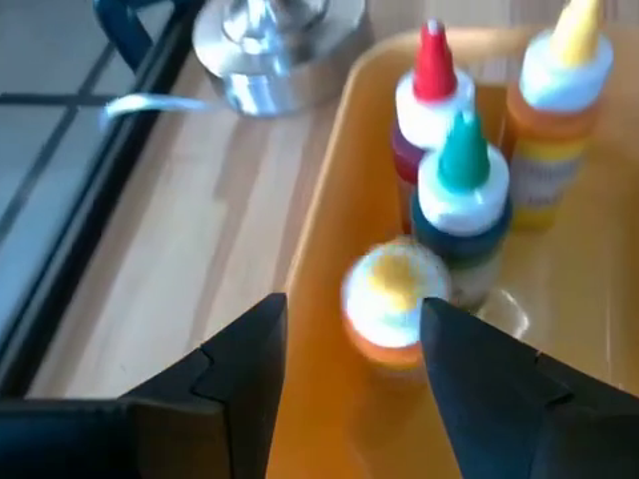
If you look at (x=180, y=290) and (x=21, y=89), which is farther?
(x=21, y=89)

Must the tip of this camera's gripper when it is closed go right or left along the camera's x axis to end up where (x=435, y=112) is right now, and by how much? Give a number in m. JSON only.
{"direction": "right", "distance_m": 0.029}

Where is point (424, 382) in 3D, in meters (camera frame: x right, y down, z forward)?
(0.049, 0.067, 0.200)

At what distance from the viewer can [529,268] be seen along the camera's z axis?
0.212m

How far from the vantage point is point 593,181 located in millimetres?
223

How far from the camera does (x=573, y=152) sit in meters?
0.168

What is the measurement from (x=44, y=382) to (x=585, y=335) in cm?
29.1

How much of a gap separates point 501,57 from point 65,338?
0.917 feet

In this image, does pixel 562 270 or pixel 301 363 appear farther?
pixel 562 270

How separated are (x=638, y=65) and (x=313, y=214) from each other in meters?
0.149

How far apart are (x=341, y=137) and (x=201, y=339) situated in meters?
0.138

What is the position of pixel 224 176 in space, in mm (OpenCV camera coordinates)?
(-64, -43, 293)

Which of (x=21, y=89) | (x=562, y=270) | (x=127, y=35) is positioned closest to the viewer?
(x=562, y=270)

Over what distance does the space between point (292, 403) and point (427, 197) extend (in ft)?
0.283

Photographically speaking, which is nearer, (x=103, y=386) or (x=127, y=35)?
(x=103, y=386)

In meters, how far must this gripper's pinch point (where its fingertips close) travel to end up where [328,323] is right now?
0.071

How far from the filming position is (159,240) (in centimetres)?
28.2

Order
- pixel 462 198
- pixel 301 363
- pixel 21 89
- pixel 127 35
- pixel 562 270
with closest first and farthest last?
pixel 462 198 < pixel 301 363 < pixel 562 270 < pixel 127 35 < pixel 21 89

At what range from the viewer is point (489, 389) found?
0.074 m

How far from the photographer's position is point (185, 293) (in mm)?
258

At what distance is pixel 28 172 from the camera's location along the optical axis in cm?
165.3

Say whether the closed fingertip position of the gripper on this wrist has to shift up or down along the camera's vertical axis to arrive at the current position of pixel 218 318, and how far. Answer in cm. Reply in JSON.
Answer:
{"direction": "down", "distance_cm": 2.5}

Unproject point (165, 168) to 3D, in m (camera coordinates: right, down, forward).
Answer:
(-0.110, -0.051, 0.310)

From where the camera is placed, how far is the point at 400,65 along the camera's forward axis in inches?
7.81

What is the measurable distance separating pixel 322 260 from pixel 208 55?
0.204m

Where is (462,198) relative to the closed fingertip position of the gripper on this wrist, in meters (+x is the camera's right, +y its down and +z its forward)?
(0.034, -0.032, 0.025)

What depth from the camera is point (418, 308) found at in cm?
12.0
